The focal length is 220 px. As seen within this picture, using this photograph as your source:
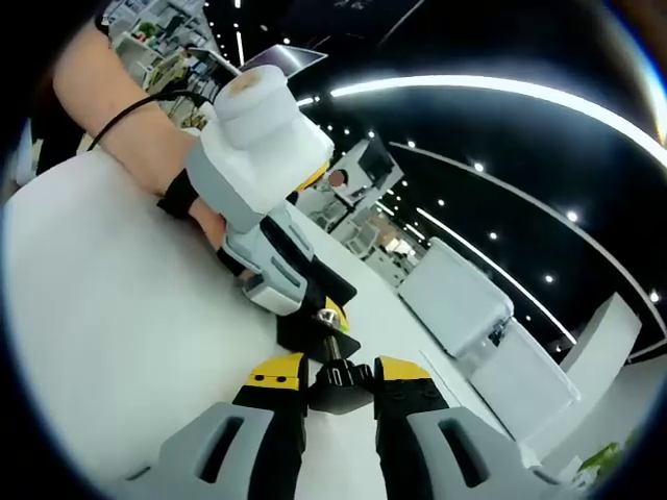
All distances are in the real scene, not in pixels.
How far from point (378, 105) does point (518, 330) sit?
4177 millimetres

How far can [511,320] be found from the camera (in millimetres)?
549

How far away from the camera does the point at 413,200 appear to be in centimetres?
491.3

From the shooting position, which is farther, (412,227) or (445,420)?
(412,227)

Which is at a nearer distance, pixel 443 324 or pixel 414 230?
pixel 443 324

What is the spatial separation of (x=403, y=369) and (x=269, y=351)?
0.276ft

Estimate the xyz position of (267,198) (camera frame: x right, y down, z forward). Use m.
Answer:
(-0.038, -0.026, 0.103)

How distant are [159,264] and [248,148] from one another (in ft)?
0.282

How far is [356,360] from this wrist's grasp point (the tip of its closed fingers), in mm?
89

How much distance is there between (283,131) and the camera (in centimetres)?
8.9

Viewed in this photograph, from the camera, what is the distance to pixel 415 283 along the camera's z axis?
0.829 metres

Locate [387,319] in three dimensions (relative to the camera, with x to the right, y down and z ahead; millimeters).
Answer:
(89, 137, 421)

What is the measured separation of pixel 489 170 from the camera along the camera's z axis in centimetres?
262.6

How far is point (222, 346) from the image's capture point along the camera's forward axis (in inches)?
3.84

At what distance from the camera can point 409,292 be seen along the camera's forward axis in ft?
2.748

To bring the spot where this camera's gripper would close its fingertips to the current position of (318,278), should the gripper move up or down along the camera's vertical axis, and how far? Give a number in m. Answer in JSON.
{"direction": "up", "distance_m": 0.033}

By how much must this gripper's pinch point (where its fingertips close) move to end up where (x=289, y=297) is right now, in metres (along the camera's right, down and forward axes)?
(-0.046, -0.026, 0.008)

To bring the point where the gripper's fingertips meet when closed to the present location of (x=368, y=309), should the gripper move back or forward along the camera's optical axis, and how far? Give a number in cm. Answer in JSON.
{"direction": "forward", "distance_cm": 24.7}

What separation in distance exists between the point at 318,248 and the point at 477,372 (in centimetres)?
62.2

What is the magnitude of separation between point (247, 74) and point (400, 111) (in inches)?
157.41

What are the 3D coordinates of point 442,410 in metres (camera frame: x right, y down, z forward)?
(0.033, 0.053, 0.053)

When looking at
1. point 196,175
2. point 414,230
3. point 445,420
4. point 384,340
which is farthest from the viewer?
point 414,230

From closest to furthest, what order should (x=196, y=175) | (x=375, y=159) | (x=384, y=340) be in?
(x=196, y=175), (x=384, y=340), (x=375, y=159)

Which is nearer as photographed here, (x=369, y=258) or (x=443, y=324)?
(x=443, y=324)

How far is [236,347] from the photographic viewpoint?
10.5 centimetres

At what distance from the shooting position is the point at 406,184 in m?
4.868
